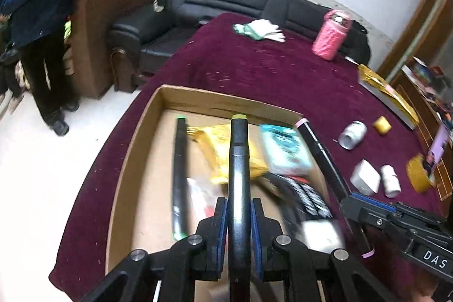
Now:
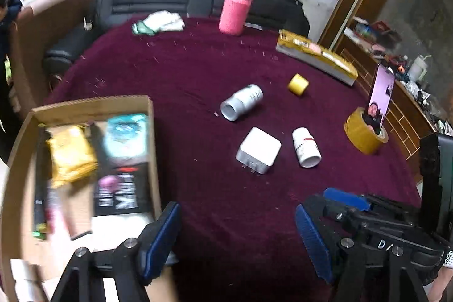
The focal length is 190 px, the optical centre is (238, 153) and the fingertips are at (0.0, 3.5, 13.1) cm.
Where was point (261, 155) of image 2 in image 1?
[371, 183]
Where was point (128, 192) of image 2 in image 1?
[320, 202]
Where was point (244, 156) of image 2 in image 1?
[359, 182]
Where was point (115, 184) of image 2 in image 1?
[304, 193]
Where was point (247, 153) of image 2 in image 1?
[363, 180]
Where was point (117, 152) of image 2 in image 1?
[285, 161]
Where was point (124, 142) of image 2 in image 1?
[292, 154]
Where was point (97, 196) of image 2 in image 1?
[300, 204]
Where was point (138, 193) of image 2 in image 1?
[324, 204]
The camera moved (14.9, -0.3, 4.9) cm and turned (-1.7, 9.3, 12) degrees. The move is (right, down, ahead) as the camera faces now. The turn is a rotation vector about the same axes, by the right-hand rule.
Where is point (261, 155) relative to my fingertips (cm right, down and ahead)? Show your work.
Same point in image 1: (371, 183)
Lens distortion: too large to triangulate
Estimated depth ≈ 23.8 cm
Right of the camera = (x - centre x) * depth / focal length = (261 - 238) * 23.8 / 190 = 2.9 cm
Down from the camera = (y - centre y) * depth / focal length = (155 - 153) * 23.8 / 190 = 0.3 cm
From the fingertips = (right, down, depth) - fingertips = (2.9, 0.3, 23.8) - (0.0, 3.5, 13.1) = (2.9, -3.2, 10.7) cm
Between the fingers? no
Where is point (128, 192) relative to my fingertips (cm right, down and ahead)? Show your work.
Same point in image 1: (320, 202)
Lens distortion: too large to triangulate
Estimated depth ≈ 13.2 cm
Right of the camera ≈ -8.9 cm
Down from the camera ≈ 3.2 cm
From the fingertips = (right, down, depth) - fingertips = (-8.9, 3.2, 13.2) - (0.0, 3.5, 13.1) = (-8.9, -0.3, 0.1) cm
Between the fingers? no
